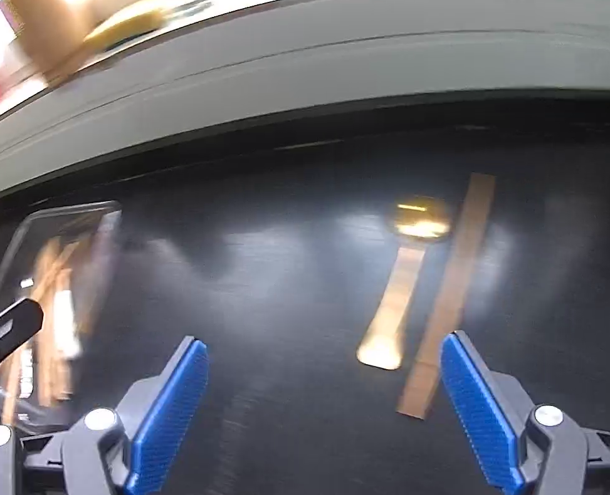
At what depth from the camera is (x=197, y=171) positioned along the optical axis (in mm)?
458

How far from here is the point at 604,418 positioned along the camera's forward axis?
207mm

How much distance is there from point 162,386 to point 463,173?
13.81 inches

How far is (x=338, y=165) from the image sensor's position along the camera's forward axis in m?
0.404

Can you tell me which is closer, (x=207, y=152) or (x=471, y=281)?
(x=471, y=281)

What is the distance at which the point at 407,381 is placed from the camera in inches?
10.66

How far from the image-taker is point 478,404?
0.085 m

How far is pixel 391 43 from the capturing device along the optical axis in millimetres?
334

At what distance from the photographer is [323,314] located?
1.044ft

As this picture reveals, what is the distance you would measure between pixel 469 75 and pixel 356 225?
20.5cm

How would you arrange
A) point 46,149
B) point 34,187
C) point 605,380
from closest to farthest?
point 605,380 → point 46,149 → point 34,187

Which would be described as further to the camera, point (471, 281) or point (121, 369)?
point (121, 369)

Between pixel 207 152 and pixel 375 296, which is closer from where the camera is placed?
pixel 375 296

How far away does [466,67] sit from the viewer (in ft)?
1.132

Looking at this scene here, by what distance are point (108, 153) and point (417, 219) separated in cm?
41.3

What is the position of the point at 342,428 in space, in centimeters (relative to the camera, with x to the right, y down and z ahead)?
(2.7, 13.6, 26.4)

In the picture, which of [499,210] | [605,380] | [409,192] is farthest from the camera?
[409,192]

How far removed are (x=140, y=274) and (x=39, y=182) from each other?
0.302 meters

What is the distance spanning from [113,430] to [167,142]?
433 millimetres

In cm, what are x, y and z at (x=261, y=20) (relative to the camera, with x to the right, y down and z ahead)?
(-4.4, -21.7, 32.1)

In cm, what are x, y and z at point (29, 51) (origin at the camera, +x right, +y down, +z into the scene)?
(-32.0, -22.1, 31.4)

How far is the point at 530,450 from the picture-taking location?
0.063 metres

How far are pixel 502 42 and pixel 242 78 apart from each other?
0.903 ft
